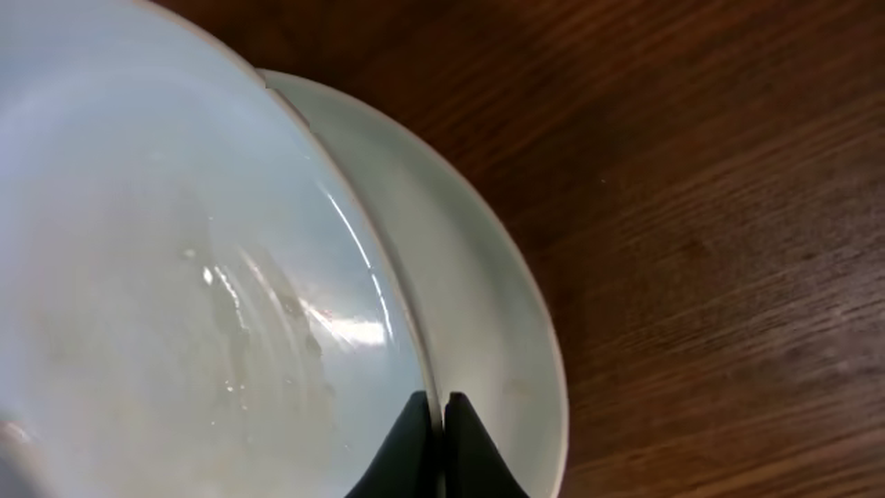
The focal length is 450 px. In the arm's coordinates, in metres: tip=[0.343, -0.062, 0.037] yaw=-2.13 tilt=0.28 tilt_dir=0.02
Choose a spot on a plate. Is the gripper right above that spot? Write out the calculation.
Plate: at (490, 338)
Going straight down, the gripper lands at: (462, 330)
Gap right in the image ≈ 0.009 m
Gap up in the image ≈ -0.001 m
Image right, in the arm's axes = (cos(yaw), sin(yaw)) = (cos(-2.13), sin(-2.13)) = (-0.531, -0.848)
Image up, in the arm's axes = (-sin(yaw), cos(yaw)) = (0.848, -0.531)
Move = gap right × image right + gap up × image up = 0.009 × (-0.531, -0.848) + (-0.001) × (0.848, -0.531) = (-0.006, -0.007) m
Goal = tip + move = (0.343, -0.062) + (-0.006, -0.007) = (0.337, -0.069) m
Distance to move = √((-0.006)² + (-0.007)²) = 0.009 m
Lined up (within 0.02 m)? 0.009 < 0.02, so yes
